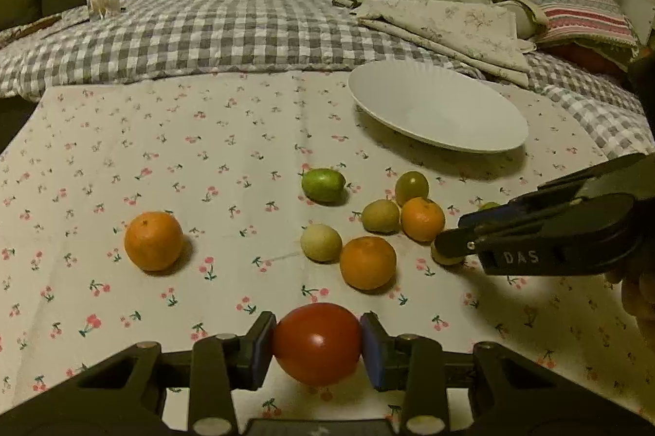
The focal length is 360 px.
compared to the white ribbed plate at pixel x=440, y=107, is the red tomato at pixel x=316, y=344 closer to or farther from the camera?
closer

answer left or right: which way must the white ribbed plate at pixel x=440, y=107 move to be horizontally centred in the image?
left

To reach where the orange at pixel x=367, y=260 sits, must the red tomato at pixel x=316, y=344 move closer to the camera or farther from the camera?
farther

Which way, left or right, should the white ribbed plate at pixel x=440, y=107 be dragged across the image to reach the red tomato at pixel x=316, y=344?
left

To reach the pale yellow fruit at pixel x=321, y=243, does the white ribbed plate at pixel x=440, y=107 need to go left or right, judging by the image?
left

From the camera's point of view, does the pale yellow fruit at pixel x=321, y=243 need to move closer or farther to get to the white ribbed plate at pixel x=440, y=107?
farther

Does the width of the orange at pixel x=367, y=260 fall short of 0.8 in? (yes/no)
no

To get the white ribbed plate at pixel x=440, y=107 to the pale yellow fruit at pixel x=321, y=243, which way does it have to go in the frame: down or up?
down

